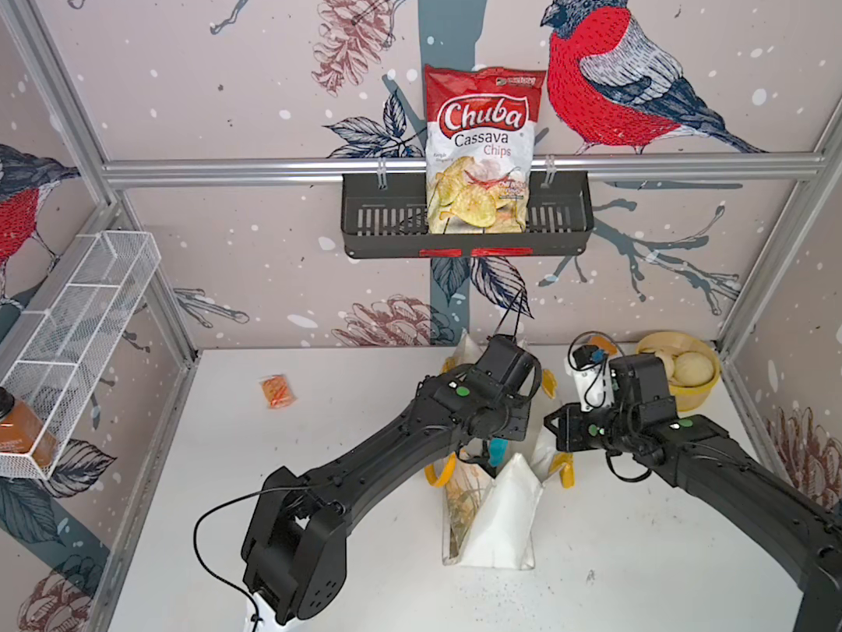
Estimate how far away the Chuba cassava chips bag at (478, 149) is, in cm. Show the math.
Edge pixels: (424, 149), (531, 149)
Physical span ≈ 16.5 cm
Apparent span = 531 − 424 = 107 px
Focal length ≈ 570 px
Distance from the camera = focal length × physical span ÷ apparent span = 570 × 16.5 ÷ 107 = 87.9 cm
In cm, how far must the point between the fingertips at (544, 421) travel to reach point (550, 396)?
4.2
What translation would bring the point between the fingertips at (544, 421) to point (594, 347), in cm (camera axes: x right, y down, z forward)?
5.3, -10.8, -8.8
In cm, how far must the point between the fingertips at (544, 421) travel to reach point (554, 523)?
19.9
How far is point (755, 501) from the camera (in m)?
0.533
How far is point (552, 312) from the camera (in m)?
1.220
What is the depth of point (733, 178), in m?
0.999
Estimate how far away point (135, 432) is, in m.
1.144
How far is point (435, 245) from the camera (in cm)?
90.4
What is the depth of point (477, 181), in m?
0.871
